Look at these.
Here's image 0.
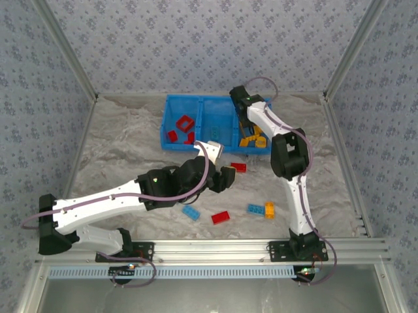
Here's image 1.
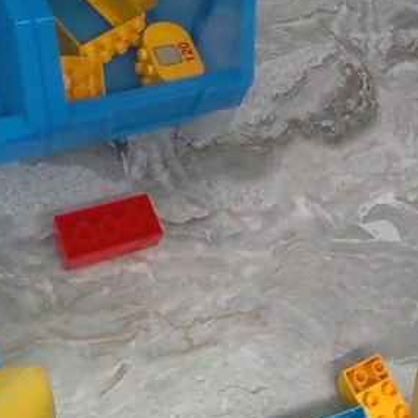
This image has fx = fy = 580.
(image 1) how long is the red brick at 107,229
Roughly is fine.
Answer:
I'd put the red brick at 107,229 at 0.07m.
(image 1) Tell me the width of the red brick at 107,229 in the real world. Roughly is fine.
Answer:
It measures about 0.04m.
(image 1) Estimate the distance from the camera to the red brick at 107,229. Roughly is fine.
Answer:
The red brick at 107,229 sits about 0.37m away.
